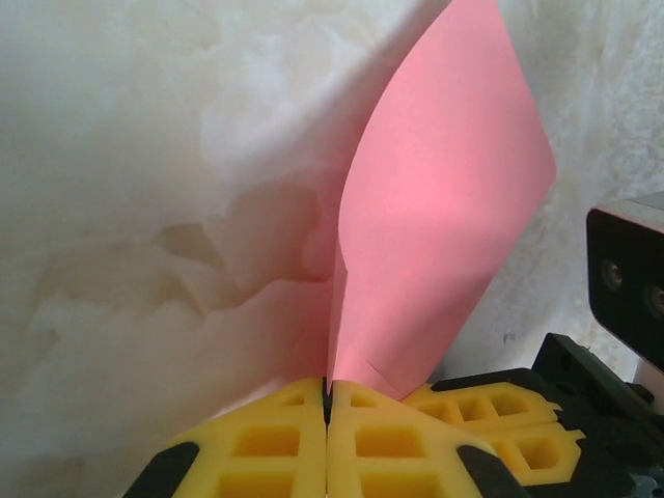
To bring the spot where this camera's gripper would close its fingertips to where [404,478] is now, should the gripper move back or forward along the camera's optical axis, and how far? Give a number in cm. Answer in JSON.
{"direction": "back", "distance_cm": 3.6}

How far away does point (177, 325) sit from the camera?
0.083 m

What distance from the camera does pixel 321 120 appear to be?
9.7 centimetres

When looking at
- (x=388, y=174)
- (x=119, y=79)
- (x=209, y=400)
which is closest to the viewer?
(x=119, y=79)

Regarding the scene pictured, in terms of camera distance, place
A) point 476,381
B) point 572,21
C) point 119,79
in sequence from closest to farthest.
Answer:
point 119,79, point 476,381, point 572,21

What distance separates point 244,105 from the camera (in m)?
0.083

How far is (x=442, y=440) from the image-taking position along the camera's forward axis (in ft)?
0.212

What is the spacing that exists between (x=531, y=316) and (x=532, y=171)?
0.292ft

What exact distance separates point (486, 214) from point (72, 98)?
0.428ft

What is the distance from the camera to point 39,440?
7.0 cm

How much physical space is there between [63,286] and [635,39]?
319mm

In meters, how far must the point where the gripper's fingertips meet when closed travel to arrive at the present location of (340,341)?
0.021

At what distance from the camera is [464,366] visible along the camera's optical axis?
177 millimetres

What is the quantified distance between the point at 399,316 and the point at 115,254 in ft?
0.277

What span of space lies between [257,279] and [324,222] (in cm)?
2.3

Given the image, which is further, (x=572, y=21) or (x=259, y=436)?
(x=572, y=21)

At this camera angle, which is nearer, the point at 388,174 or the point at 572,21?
the point at 388,174

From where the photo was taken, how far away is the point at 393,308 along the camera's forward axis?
124mm

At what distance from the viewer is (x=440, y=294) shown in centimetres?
13.9

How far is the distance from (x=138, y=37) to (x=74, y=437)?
7.1cm

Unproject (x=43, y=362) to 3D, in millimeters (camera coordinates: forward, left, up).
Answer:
(68, 47, -19)

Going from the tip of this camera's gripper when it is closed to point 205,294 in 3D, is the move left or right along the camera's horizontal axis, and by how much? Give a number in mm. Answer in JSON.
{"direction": "left", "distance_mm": 26}

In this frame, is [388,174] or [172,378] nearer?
[172,378]

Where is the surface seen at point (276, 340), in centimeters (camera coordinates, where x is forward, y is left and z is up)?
(10.2, 1.2, -2.2)

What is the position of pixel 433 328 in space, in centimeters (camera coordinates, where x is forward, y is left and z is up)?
(14.1, -3.7, -2.6)

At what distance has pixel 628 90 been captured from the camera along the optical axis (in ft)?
0.836

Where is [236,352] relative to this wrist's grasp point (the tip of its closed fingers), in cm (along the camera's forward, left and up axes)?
(0.0, 2.1, 1.1)
